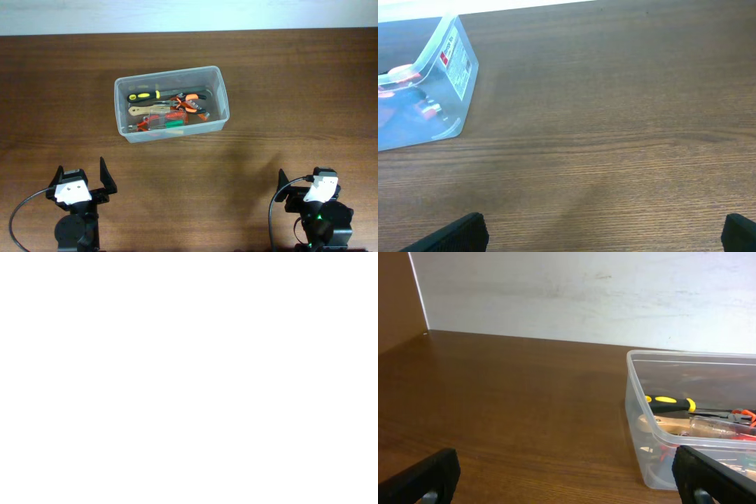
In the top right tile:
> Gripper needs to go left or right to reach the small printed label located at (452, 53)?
left
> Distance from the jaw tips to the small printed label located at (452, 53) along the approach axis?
23 cm forward.
